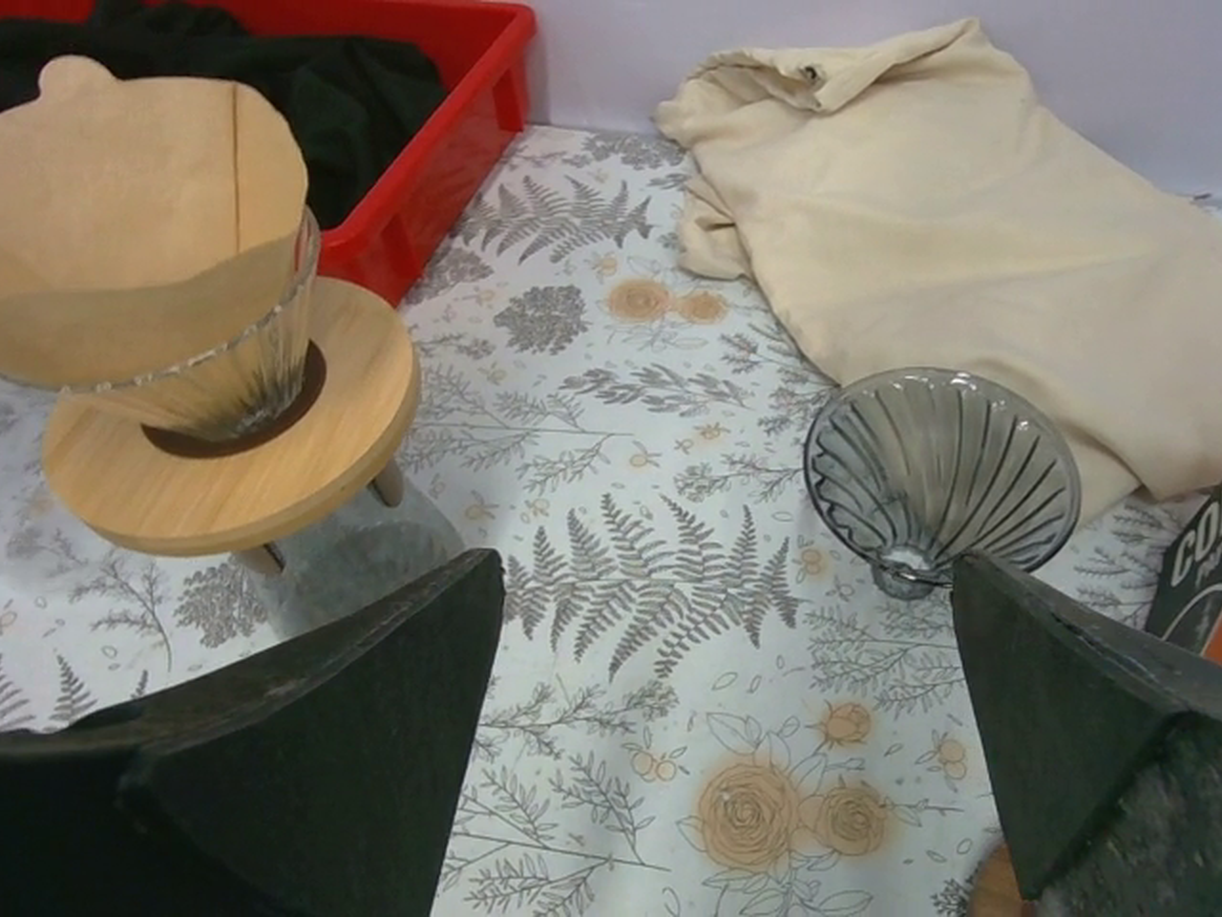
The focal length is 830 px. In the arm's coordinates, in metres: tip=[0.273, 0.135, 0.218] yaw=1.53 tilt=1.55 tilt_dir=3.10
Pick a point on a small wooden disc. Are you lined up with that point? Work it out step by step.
Small wooden disc: pixel (178, 507)
Where the gripper would land if lowered vertically: (745, 863)
Error right in the image ≈ -0.170 m
Error up in the image ≈ 0.068 m
Image right, in the arm's axes = (cos(yaw), sin(yaw)) = (cos(1.53), sin(1.53)) = (0.041, 0.999)
Image up, in the arm's axes = (-sin(yaw), cos(yaw)) = (-0.999, 0.041)
Move = error right × image right + error up × image up = -0.170 × (0.041, 0.999) + 0.068 × (-0.999, 0.041) = (-0.075, -0.167) m
New position = tip + move = (0.273, 0.135) + (-0.075, -0.167) = (0.198, -0.032) m
Distance to move = √((-0.075)² + (-0.167)²) = 0.183 m
Lined up (within 0.02 m)? 0.183 ≥ 0.02, so no
